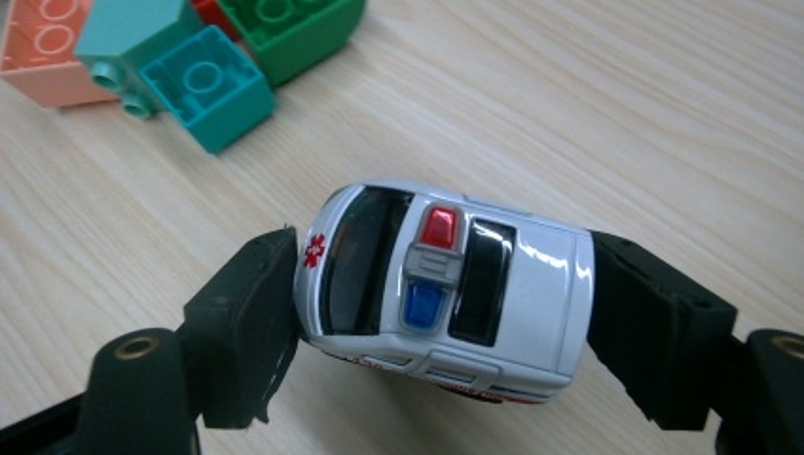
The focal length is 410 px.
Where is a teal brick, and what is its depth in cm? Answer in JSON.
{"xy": [203, 86], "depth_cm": 14.9}
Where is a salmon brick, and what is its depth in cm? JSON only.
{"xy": [48, 52], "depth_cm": 14.8}
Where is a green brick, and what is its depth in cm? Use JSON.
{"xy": [292, 29], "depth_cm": 14.6}
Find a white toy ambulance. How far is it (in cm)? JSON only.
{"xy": [446, 289], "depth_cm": 6.5}
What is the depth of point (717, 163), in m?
0.15
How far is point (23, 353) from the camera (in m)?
0.13
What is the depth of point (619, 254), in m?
0.08
